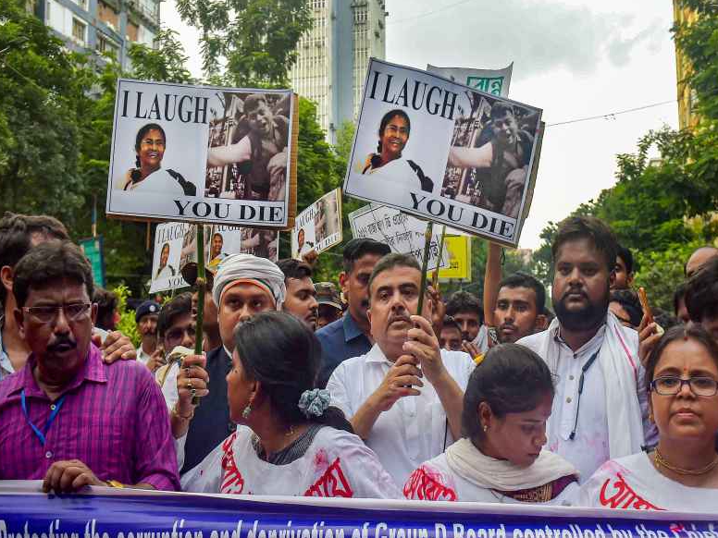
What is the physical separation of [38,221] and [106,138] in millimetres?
28860

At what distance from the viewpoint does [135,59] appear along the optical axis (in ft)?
89.7

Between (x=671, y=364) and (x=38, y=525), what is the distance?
2.00 metres

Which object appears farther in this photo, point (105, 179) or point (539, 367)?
point (105, 179)

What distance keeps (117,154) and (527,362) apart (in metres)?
2.15

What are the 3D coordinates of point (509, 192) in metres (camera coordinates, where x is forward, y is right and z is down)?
(4.16, 0.65, -0.33)

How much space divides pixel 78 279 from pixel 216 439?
1.08m

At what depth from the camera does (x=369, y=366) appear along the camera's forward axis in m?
3.97

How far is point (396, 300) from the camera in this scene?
3.99 metres

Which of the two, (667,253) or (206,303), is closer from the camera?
(206,303)

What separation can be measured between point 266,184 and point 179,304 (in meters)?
1.84

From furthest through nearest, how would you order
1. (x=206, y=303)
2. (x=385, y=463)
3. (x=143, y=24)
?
(x=143, y=24) > (x=206, y=303) > (x=385, y=463)

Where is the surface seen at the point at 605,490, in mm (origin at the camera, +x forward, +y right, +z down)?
(3024, 774, 696)

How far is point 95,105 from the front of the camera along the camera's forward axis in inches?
1274

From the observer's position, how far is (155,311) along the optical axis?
8.00 meters

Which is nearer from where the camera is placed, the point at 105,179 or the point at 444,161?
the point at 444,161

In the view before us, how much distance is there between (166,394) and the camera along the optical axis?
441 cm

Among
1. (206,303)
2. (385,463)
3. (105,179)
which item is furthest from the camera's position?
(105,179)

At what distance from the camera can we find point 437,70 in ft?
19.3

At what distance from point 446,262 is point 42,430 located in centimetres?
721

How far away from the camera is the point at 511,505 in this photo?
278cm

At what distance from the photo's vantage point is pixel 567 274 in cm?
398

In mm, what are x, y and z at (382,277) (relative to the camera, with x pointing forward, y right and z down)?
(4082, 100, 37)
